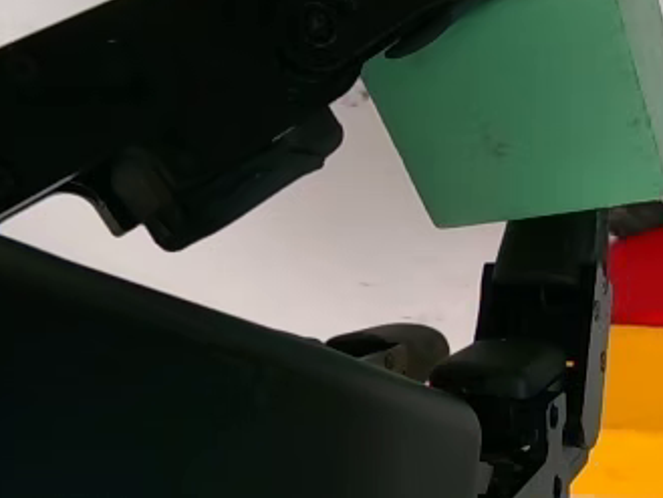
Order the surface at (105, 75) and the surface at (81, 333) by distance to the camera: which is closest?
the surface at (81, 333)
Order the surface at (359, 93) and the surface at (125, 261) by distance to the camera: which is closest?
the surface at (359, 93)
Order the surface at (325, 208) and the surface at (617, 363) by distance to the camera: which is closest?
the surface at (617, 363)
